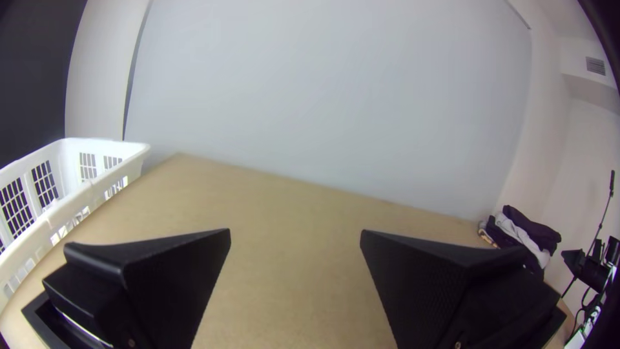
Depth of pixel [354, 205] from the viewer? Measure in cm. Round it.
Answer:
That's 48 cm.
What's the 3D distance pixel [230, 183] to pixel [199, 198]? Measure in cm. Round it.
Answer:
About 9 cm.
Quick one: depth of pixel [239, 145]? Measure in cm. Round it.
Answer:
I'd estimate 75 cm.
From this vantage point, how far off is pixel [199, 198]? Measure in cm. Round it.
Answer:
35 cm, roughly.
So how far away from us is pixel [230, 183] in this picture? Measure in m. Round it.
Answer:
Approximately 0.43 m.
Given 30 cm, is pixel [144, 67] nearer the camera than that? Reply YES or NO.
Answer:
NO
